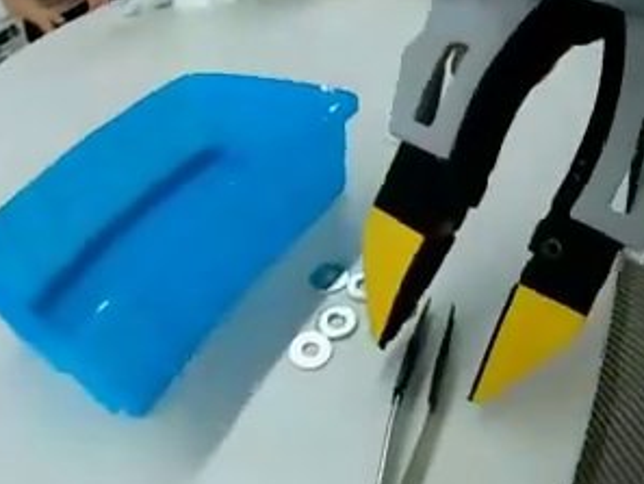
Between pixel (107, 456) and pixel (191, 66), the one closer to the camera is pixel (107, 456).
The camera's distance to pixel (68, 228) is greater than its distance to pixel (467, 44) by 10.6 cm.
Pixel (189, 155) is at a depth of 27.5 cm.
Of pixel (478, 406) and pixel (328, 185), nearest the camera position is pixel (478, 406).
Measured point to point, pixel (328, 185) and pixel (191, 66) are 29.4 cm apart.
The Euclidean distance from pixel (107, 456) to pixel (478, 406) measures 14.3 cm.
